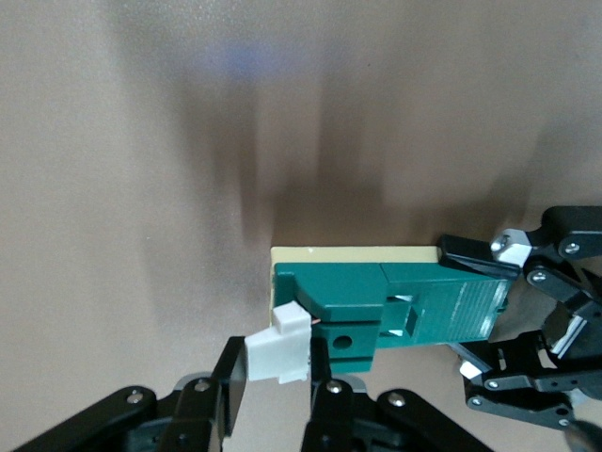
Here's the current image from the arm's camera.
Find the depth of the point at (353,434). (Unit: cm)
9.6 centimeters

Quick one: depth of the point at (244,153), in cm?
16.4 centimeters

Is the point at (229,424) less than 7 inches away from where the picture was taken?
yes

